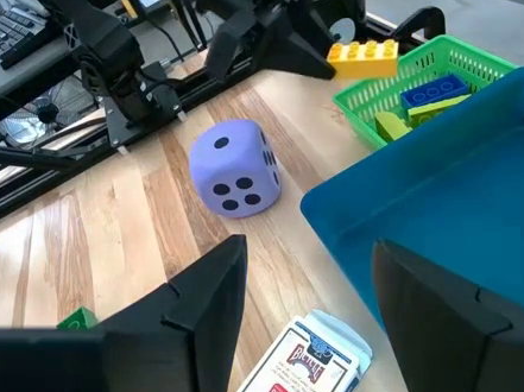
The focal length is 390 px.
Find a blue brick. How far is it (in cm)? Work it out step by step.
Pixel: (446, 88)
Edge pixels: (400, 99), (463, 82)
Size in pixels = √((463 − 400)² + (99 − 82)²) = 65 px
Actual size ≈ 7.0 cm
Distance = focal length × actual size ÷ size in pixels = 390 × 7.0 ÷ 65 = 42.0 cm
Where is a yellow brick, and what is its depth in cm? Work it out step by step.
Pixel: (361, 61)
Edge pixels: (327, 59), (397, 59)
Size in pixels = 397 − 327 = 70 px
Actual size ≈ 6.4 cm
Distance = focal length × actual size ÷ size in pixels = 390 × 6.4 ÷ 70 = 35.7 cm
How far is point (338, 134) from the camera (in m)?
0.474
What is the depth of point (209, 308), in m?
0.067
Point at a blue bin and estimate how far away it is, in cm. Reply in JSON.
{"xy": [509, 189], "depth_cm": 34.6}
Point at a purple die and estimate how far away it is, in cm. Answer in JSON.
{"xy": [232, 159], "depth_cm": 37.9}
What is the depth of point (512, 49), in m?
1.790
